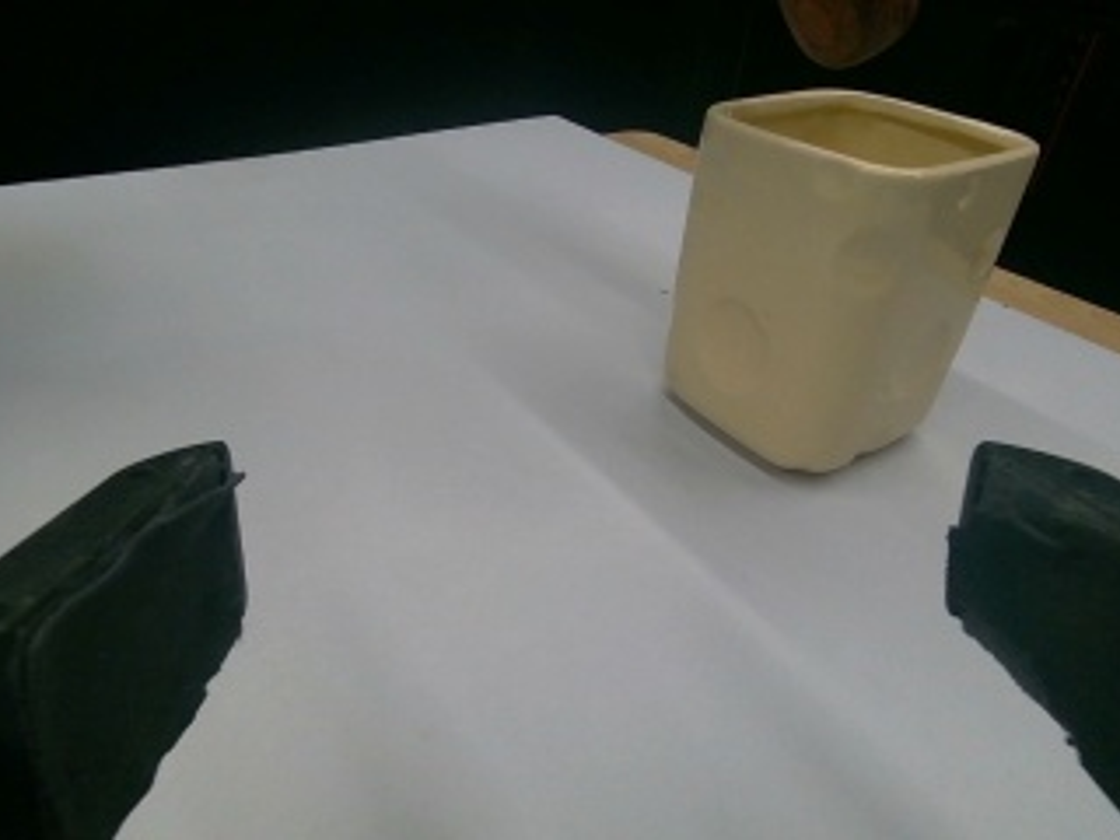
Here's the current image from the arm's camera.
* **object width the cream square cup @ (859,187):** 0.095m
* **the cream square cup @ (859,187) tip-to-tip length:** 0.136m
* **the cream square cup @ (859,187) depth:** 0.204m
